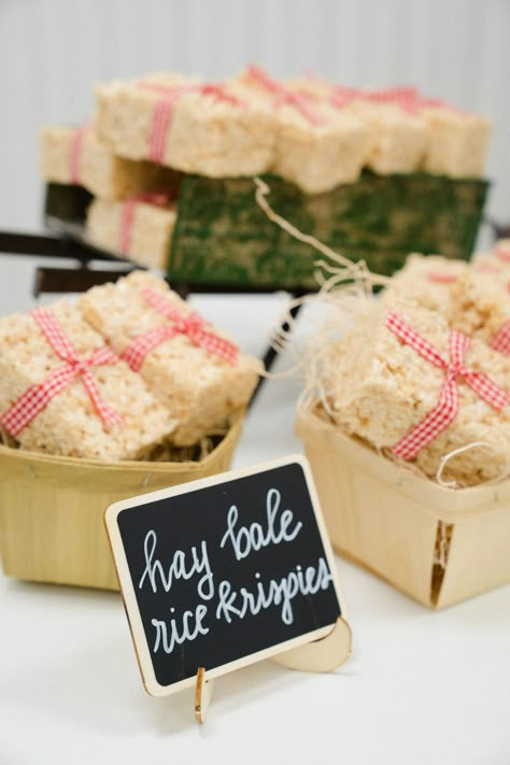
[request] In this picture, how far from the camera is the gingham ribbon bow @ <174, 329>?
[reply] 0.64 m
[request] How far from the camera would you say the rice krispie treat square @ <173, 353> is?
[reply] 0.63 m
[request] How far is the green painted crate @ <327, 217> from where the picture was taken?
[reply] 0.81 m
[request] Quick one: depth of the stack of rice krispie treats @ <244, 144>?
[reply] 0.75 m
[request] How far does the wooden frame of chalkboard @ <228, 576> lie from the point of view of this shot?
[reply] 0.55 m
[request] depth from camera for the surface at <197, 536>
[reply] 0.55 m
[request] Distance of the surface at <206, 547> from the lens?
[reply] 0.55 m
